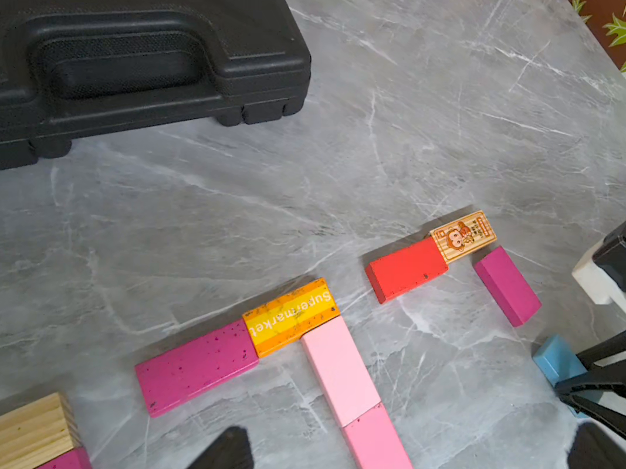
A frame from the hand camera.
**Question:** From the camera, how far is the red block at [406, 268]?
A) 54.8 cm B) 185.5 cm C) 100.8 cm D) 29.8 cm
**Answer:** D) 29.8 cm

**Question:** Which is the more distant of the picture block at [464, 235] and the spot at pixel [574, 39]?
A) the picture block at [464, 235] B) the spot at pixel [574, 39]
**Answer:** B) the spot at pixel [574, 39]

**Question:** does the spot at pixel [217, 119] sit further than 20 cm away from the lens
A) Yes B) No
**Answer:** A) Yes

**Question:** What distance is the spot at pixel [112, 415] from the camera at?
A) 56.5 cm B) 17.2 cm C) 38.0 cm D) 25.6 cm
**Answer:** D) 25.6 cm

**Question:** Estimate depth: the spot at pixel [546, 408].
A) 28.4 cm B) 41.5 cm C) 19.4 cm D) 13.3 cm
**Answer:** A) 28.4 cm

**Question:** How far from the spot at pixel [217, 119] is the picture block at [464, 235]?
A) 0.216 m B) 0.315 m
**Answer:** A) 0.216 m

